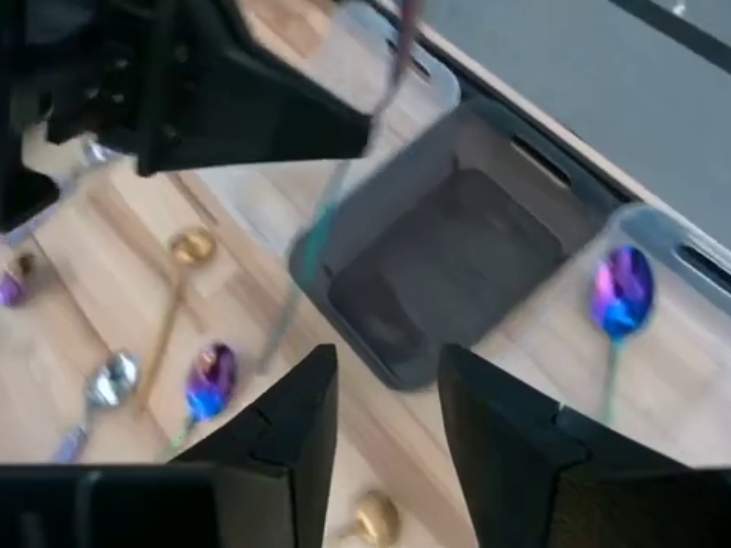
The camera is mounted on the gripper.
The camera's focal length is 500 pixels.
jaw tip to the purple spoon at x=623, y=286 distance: 30.3 cm
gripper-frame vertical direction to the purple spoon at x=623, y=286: down
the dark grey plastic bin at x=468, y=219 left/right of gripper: right
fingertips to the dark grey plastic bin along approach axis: 31.4 cm
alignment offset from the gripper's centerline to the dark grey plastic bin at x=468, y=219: 9.0 cm to the right, 4.7 cm down
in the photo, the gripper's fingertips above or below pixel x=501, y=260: below
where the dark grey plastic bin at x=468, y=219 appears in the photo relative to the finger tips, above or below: above
